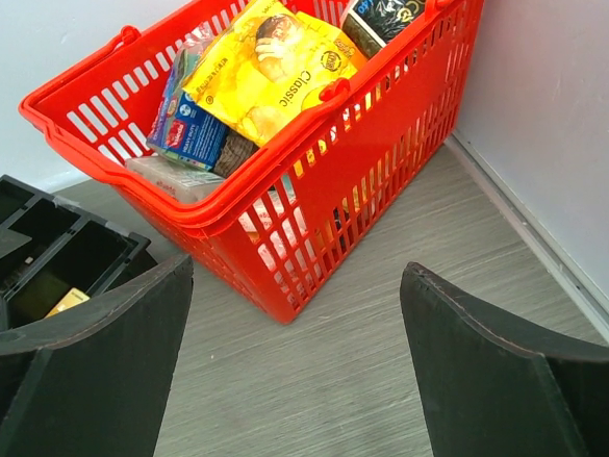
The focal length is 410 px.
<question>i need the depth for pixel 165,281
(Unit: millimetres)</question>
<answer>121 millimeters.</answer>
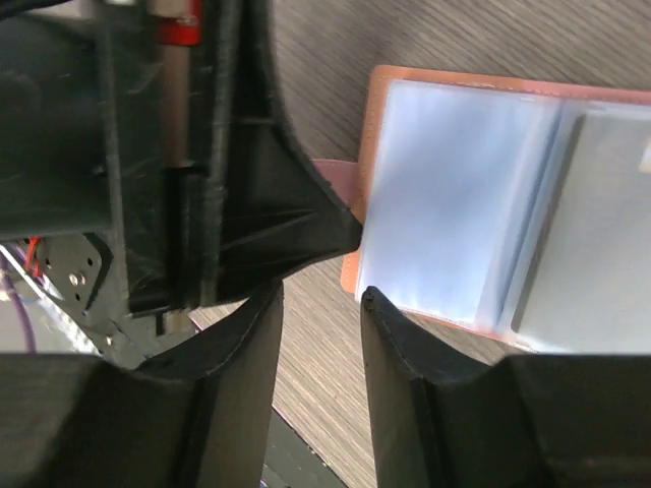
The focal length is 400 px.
<question>i need the depth for pixel 162,174
(Unit: millimetres)</question>
<answer>92 millimeters.</answer>
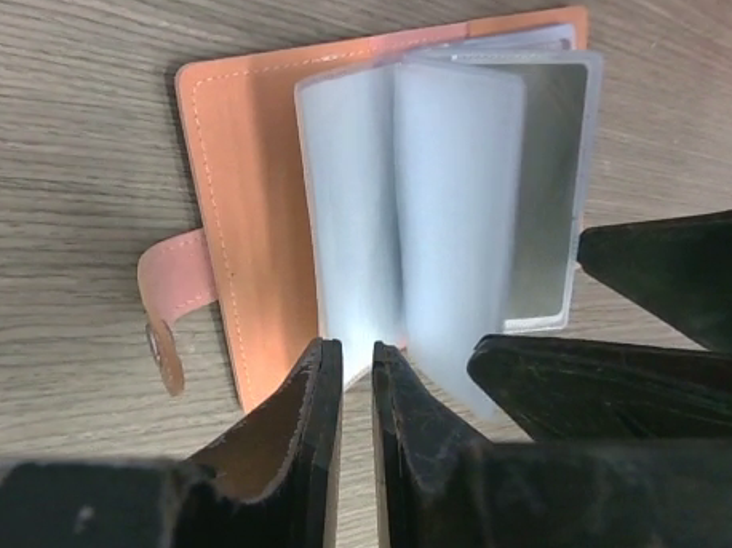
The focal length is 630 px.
<question>i need the depth for pixel 291,334
(Unit: millimetres)</question>
<answer>193 millimeters.</answer>
